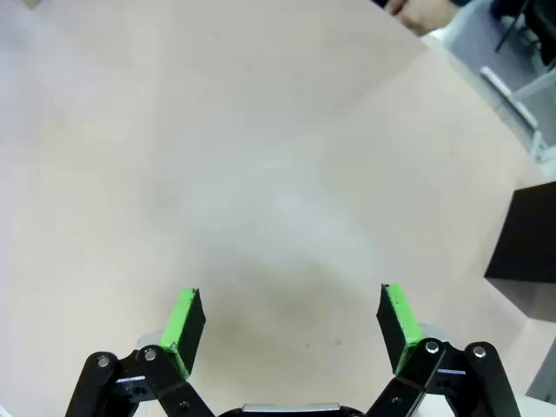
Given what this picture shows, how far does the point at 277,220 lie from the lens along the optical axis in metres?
0.25

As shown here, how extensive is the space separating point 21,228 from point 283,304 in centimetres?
24.6

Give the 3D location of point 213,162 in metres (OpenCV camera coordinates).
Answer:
(-0.052, -0.043, 0.249)

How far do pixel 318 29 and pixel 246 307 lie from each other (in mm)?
265

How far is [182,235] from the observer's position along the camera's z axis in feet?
0.79

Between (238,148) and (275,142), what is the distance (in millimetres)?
31

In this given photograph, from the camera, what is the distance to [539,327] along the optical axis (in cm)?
28.3

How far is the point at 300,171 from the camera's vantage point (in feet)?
0.85

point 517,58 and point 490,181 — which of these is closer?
point 490,181

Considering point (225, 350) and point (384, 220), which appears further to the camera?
point (384, 220)

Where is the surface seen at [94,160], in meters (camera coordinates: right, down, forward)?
(-0.156, -0.047, 0.235)

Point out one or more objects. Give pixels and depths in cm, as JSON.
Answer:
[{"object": "black square box", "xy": [526, 244], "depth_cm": 23.7}]

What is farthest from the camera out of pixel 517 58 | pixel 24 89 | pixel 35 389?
pixel 517 58

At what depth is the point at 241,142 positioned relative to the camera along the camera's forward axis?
0.832 ft

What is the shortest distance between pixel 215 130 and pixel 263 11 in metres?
0.14

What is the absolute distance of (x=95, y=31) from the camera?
24.4 cm

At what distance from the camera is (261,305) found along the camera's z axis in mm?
244

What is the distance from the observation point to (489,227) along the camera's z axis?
0.920 feet
